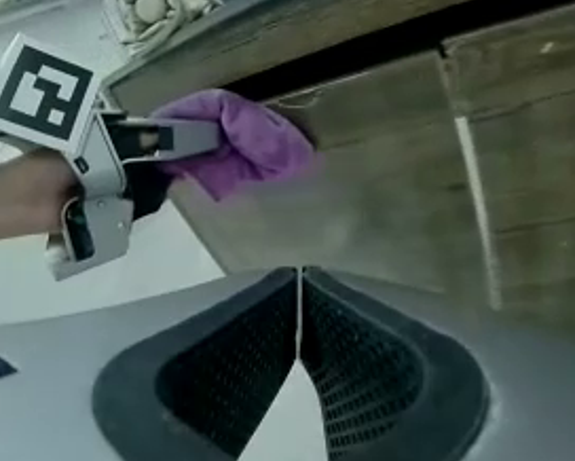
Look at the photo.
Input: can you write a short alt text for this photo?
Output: a hand-held gripper with a marker tag presses a purple cloth against a wooden surface, seen from above another pair of dark jaws.
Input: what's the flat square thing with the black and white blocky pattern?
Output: a fiducial marker tag
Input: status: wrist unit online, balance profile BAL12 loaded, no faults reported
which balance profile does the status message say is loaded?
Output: the loaded balance profile is BAL12.
Input: Find the depth of the spot @ (548, 144).
Output: About 8.4 in
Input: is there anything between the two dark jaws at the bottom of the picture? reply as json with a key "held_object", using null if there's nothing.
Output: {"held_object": null}
